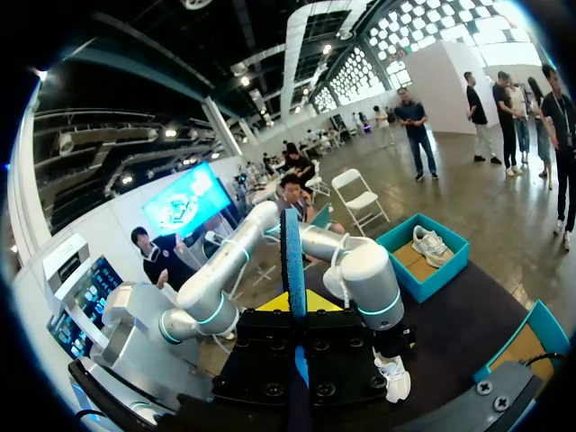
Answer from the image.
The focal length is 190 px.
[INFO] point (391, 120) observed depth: 20.4 feet
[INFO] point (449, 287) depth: 1.9 feet
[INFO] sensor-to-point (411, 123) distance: 7.6 feet
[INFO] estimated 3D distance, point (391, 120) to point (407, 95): 16.5 feet
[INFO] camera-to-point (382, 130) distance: 19.3 feet
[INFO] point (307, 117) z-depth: 22.9 feet
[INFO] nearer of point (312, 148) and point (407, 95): Point (407, 95)
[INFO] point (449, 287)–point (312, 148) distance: 23.9 feet
